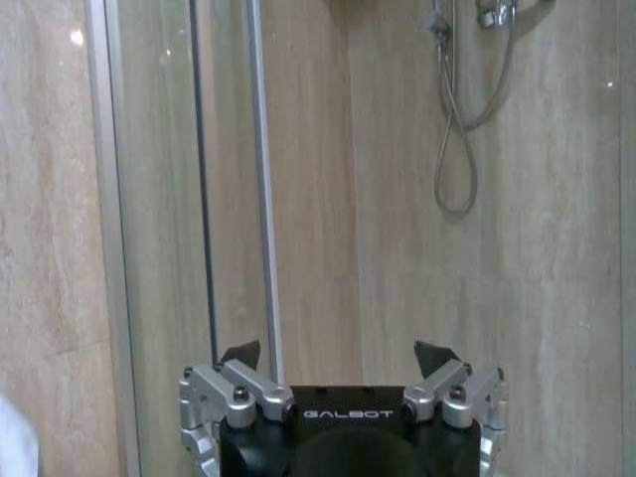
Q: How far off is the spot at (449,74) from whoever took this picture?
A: ~1016 mm
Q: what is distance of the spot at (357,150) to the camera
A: ~1277 mm
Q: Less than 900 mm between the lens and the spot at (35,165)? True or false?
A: true
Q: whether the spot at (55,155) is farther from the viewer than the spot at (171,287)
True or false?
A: false
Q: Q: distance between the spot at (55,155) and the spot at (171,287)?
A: ~297 mm
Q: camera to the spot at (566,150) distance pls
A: ~832 mm
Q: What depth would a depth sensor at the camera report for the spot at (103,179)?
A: ~666 mm
